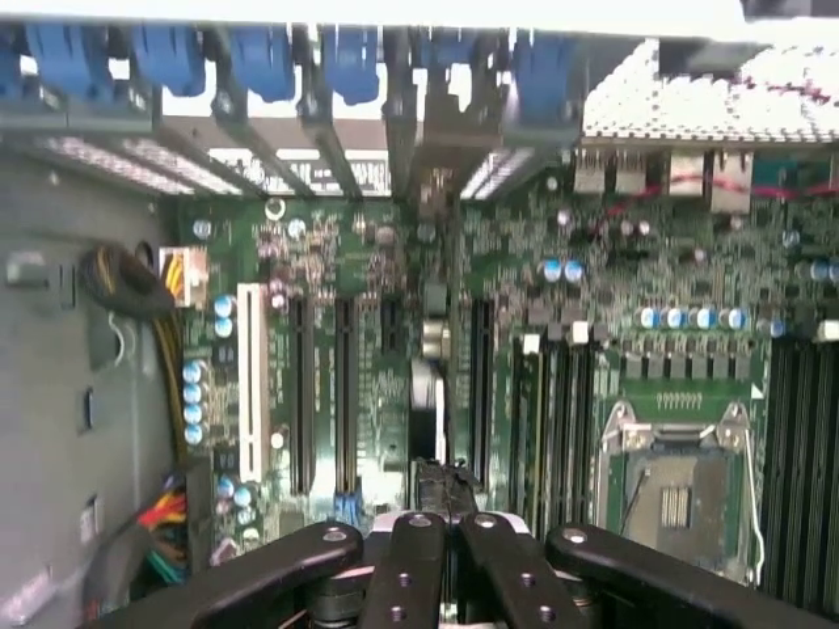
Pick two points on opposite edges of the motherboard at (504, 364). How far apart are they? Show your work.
True size: about 27.2 cm
Endpoints: (185, 359), (768, 369)
Size in pixels = sqrt((768 - 185)^2 + (369 - 359)^2) = 583 px
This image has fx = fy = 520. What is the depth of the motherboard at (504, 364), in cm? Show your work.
Distance = focal length * true size / size in pixels = 520 * 27.2 / 583 = 24.3 cm
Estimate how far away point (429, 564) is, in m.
0.090
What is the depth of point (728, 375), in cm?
24.0
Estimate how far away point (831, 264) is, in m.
0.236
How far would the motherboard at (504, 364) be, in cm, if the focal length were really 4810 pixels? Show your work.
Distance = focal length * true size / size in pixels = 4810 * 27.2 / 583 = 224.4 cm
